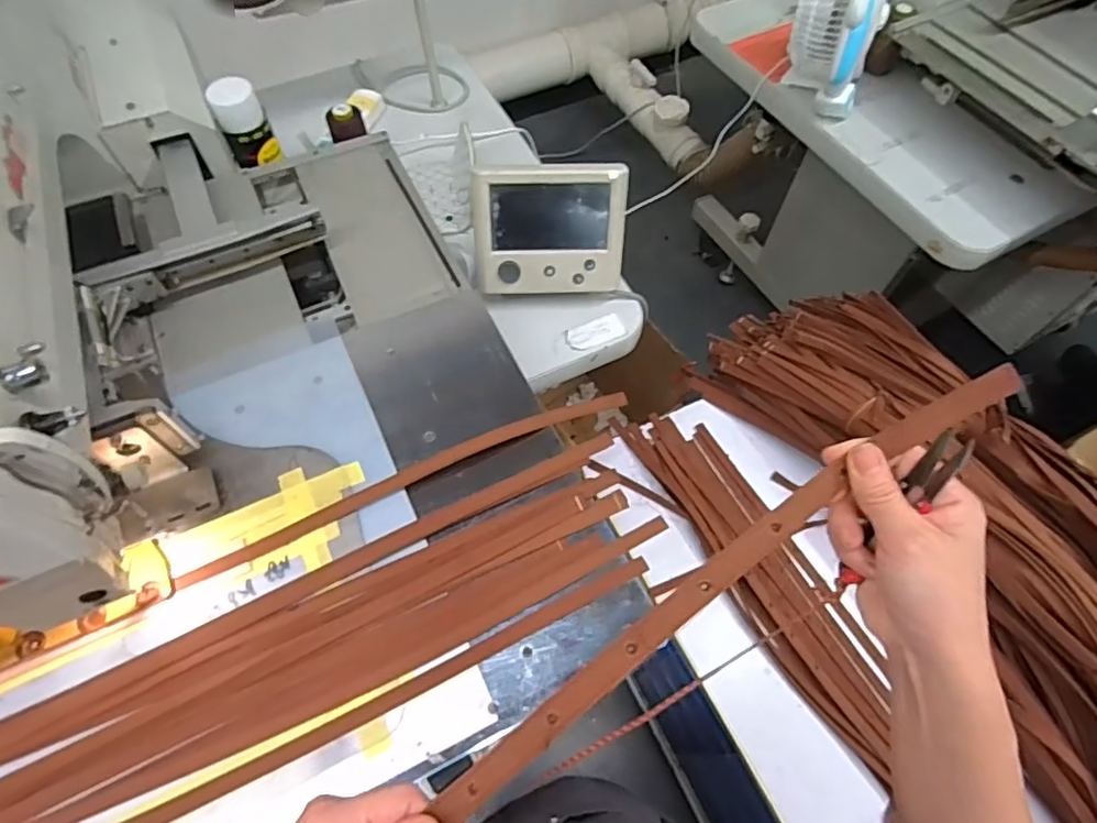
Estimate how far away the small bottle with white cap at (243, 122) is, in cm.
85.6
